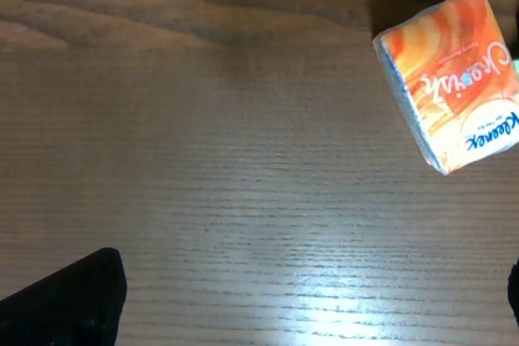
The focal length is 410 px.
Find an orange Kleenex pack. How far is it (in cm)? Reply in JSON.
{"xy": [457, 79], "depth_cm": 18.0}
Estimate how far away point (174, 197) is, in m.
0.22
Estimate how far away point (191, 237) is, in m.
0.22
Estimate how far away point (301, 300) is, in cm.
22.6
